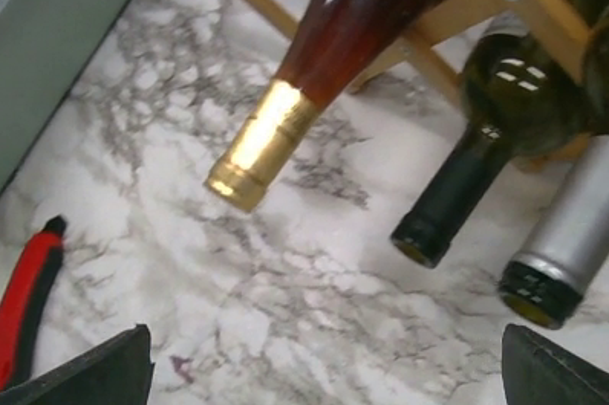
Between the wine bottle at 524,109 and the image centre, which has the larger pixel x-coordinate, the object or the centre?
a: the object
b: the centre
a

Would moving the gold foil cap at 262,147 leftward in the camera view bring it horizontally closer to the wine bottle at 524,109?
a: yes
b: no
b

